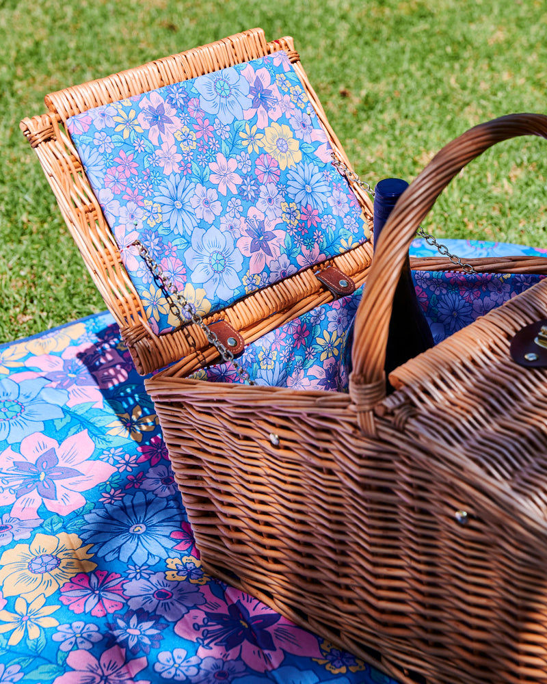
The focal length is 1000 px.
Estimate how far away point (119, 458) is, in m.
1.00
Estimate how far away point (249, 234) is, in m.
0.95
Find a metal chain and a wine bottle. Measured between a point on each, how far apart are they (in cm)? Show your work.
Metal chain: at (188, 310), depth ≈ 88.5 cm
Wine bottle: at (404, 299), depth ≈ 86.2 cm
Offset in the image plane ≈ 18.8 cm
Depth offset = 88.5 − 86.2 = 2.3 cm
Straight-line distance = √(offset in the image plane² + depth offset²) = √(18.8² + 2.3²) = 18.9 cm
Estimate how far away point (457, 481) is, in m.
0.67
